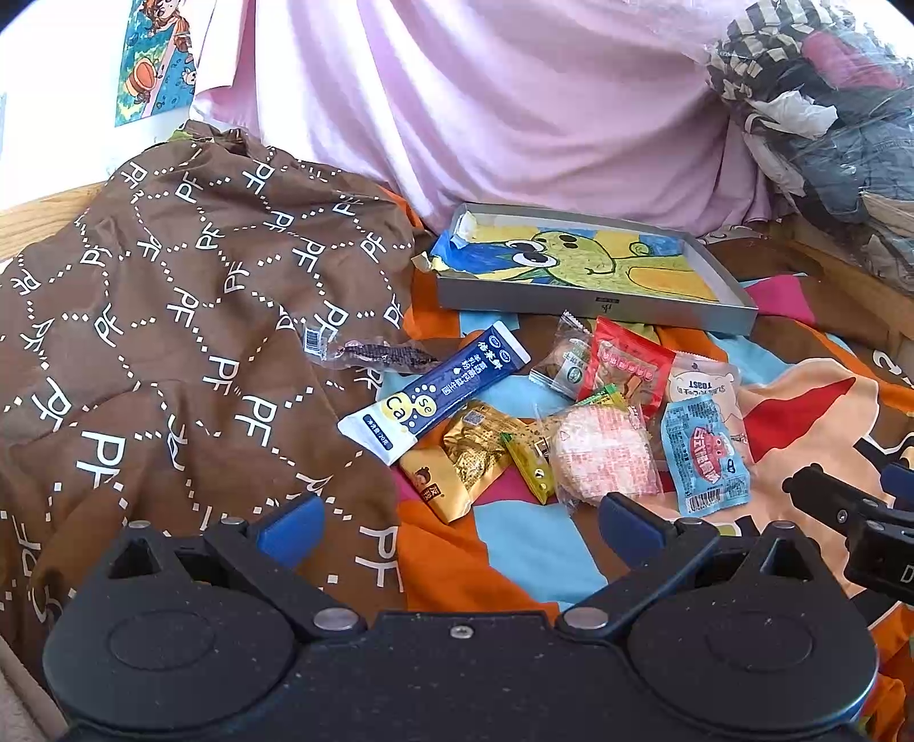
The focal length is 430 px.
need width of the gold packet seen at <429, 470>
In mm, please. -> 29 mm
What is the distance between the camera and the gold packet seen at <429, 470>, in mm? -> 281 mm
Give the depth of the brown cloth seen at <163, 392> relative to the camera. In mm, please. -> 228 mm
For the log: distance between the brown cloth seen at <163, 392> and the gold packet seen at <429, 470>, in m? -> 0.187 m
